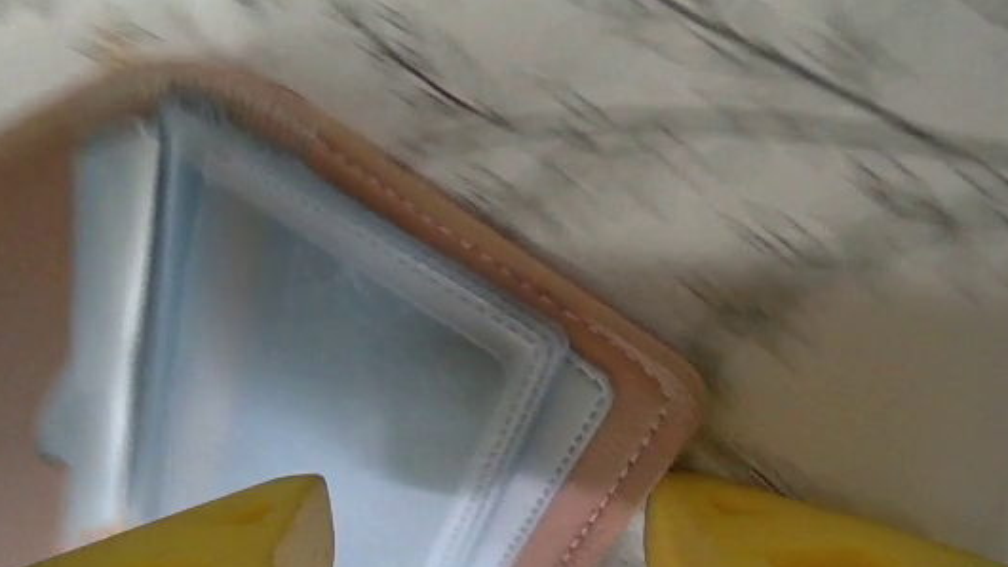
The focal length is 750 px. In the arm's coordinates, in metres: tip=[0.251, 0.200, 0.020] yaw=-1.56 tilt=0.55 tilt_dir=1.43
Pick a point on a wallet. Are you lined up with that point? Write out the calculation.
Wallet: pixel (250, 303)
Where the gripper would land: (520, 473)
Error right in the picture ≈ -0.046 m
Error up in the picture ≈ 0.015 m
Picture right, in the arm's axes = (cos(yaw), sin(yaw)) = (cos(-1.56), sin(-1.56)) = (0.011, -1.000)
Picture up, in the arm's axes = (-sin(yaw), cos(yaw)) = (1.000, 0.011)
Move = error right × picture right + error up × picture up = -0.046 × (0.011, -1.000) + 0.015 × (1.000, 0.011) = (0.014, 0.046) m
New position = tip + move = (0.251, 0.200) + (0.014, 0.046) = (0.265, 0.246) m
Distance to move = √(0.014² + 0.046²) = 0.048 m
Lined up (within 0.02 m)? 0.048 ≥ 0.02, so no
